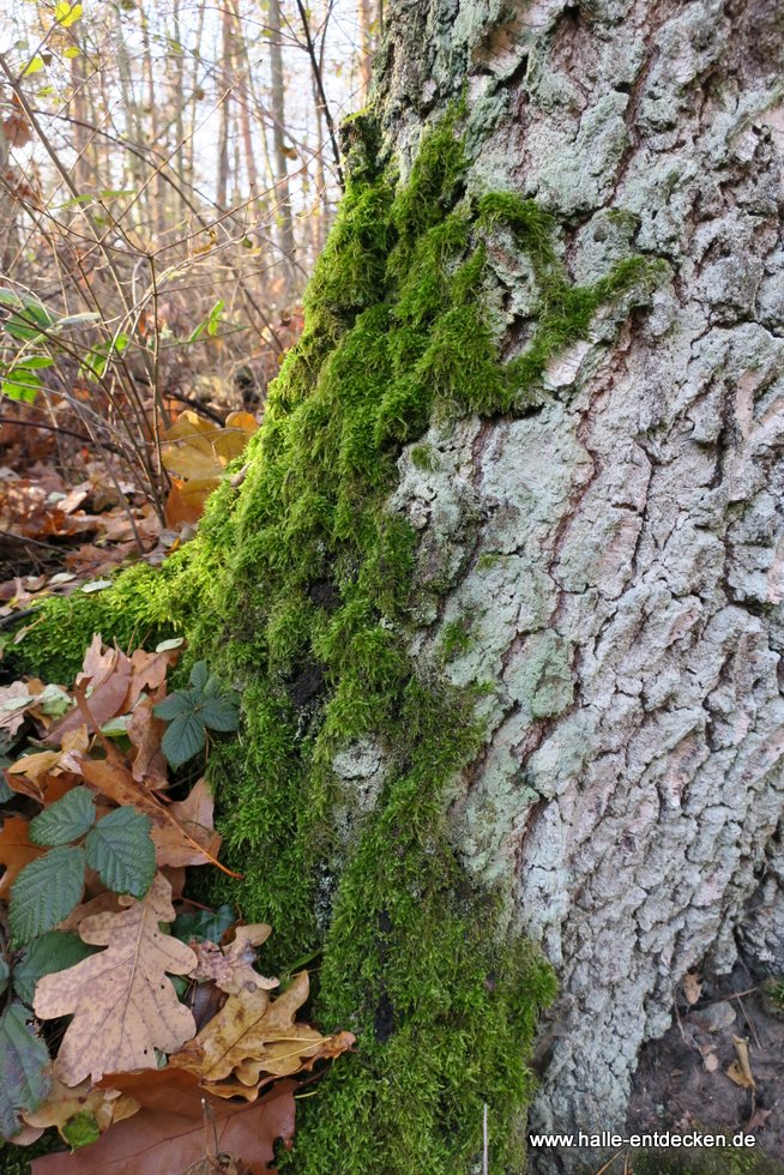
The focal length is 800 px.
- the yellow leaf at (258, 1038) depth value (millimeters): 397
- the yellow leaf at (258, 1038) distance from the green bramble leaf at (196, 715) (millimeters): 173
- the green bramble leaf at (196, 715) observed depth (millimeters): 468
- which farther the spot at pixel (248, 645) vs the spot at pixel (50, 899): spot at pixel (248, 645)
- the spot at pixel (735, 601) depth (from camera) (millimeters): 423
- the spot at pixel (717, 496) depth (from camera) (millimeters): 404
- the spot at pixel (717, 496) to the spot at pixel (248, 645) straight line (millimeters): 273
